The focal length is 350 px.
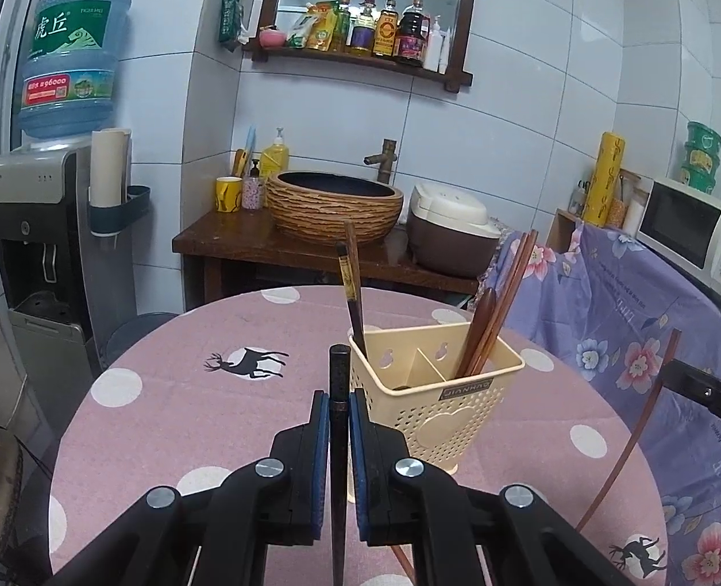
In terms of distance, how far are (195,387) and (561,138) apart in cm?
145.6

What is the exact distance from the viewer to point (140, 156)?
745 mm

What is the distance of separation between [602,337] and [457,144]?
818 millimetres

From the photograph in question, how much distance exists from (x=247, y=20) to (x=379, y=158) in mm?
689

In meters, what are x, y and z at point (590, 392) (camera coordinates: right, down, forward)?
(0.413, 0.170, 0.513)

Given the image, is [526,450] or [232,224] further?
[232,224]

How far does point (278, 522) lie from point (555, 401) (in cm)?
54.3

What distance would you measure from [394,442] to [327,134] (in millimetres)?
1201

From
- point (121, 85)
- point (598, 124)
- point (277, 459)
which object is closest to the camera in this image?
point (277, 459)

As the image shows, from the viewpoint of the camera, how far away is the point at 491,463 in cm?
35.7

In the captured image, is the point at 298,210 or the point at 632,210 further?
the point at 632,210

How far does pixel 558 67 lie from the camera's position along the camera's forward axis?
100.6 cm

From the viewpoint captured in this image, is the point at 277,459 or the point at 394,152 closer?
the point at 277,459

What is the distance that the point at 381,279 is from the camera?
2.863 ft

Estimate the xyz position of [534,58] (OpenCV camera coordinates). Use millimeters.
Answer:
(671, -891, 998)

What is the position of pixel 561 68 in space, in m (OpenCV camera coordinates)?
(0.800, -0.888, 1.006)

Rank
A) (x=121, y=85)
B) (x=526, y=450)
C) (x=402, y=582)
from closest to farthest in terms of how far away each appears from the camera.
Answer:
(x=402, y=582)
(x=526, y=450)
(x=121, y=85)

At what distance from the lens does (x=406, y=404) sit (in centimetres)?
23.1

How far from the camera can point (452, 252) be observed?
82.1cm

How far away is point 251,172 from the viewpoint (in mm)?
1050

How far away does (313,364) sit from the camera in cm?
46.9

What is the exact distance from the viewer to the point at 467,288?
0.880 meters

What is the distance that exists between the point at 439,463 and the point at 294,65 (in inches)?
47.87
